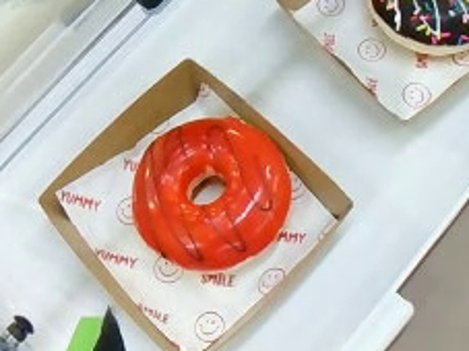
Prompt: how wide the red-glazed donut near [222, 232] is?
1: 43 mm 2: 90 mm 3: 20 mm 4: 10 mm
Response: 2: 90 mm

